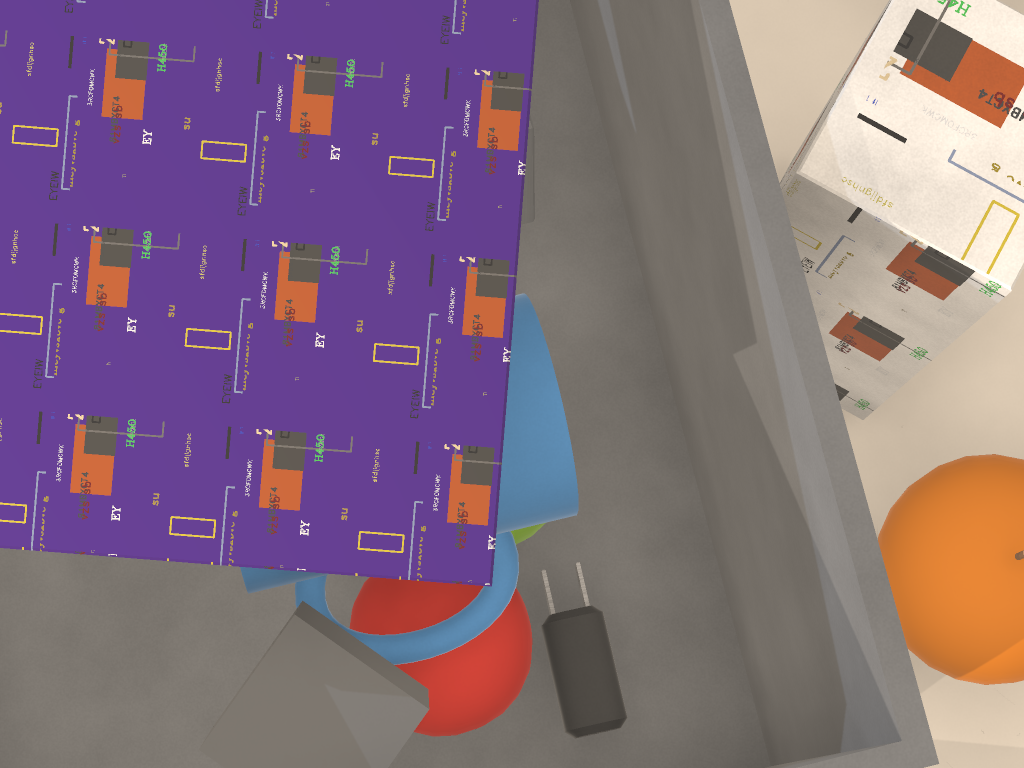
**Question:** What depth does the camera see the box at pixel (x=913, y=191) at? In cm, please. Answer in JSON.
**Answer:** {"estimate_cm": 67.6}

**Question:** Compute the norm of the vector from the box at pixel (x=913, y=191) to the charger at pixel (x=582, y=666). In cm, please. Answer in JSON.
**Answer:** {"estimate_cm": 23.8}

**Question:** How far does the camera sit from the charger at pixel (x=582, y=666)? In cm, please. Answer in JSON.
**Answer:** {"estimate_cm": 83.2}

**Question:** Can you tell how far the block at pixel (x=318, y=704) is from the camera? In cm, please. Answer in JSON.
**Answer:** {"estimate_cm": 70.7}

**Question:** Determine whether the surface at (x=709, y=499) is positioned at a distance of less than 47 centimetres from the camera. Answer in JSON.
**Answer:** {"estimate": false}

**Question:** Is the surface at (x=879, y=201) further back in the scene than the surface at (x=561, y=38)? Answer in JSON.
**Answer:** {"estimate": false}

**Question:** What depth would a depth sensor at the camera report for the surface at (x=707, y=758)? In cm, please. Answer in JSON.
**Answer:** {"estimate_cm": 85.0}

